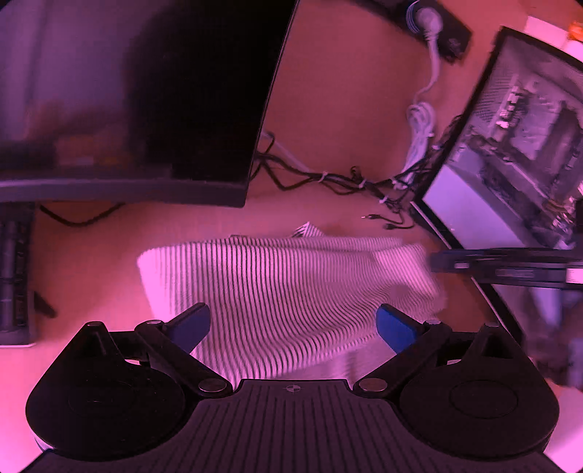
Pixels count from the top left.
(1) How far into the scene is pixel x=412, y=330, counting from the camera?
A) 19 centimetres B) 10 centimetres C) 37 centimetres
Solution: B
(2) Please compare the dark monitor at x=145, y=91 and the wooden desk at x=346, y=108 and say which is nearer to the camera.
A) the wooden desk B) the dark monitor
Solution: B
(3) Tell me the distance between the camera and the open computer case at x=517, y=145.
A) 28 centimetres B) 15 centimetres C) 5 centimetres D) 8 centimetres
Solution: A
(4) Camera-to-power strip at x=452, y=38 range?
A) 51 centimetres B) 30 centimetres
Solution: B
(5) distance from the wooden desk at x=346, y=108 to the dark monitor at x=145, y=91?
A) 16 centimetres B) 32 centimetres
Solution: B
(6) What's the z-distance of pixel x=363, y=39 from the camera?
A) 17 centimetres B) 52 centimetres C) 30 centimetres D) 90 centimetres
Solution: C
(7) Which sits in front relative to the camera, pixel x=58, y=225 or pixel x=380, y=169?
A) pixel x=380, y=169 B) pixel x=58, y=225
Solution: B
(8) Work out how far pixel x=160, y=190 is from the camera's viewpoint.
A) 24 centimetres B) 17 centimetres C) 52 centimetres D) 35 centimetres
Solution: B
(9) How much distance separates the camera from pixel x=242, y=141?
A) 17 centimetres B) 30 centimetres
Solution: A
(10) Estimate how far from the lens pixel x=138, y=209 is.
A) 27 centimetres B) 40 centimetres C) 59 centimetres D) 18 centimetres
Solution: A
